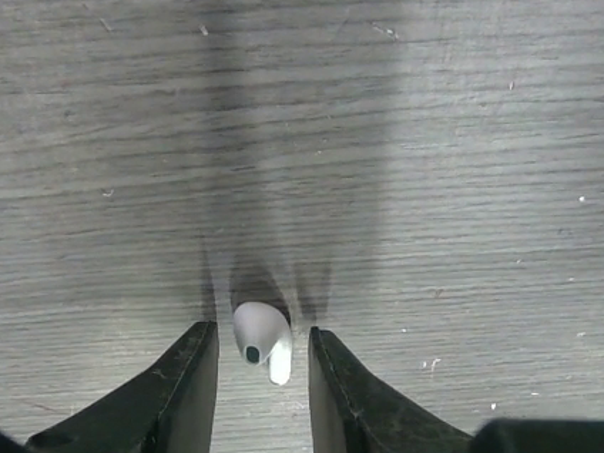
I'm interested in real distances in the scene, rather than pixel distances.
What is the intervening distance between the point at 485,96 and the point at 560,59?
16 mm

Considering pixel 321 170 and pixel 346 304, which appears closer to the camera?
pixel 321 170

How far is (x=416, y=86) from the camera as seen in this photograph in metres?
0.120

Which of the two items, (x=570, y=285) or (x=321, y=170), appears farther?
(x=570, y=285)

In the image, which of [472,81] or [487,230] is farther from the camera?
[487,230]

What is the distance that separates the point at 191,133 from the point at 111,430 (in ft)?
0.220

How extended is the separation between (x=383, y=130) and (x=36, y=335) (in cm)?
10.6

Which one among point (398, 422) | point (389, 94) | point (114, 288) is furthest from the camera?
point (114, 288)

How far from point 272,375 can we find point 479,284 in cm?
6.2

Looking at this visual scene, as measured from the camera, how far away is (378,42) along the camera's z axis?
11.4cm

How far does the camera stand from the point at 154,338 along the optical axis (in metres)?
0.152

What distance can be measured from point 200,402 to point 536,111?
0.310 feet

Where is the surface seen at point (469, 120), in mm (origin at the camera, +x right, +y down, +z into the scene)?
(36, -23, 125)

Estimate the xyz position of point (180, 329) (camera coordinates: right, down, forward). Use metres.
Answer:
(-0.034, 0.029, 0.151)

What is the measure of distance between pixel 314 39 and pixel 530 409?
0.142 metres

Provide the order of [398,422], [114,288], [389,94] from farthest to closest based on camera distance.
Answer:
[114,288] → [389,94] → [398,422]

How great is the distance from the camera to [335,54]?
114mm

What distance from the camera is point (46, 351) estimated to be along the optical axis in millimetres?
151

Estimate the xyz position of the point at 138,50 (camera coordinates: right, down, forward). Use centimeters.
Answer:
(-3.2, -3.4, 11.0)

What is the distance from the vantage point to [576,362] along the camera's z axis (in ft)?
0.569

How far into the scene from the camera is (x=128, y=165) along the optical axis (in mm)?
123

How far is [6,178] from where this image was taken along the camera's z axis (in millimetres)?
122

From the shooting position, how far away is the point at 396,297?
0.152 metres
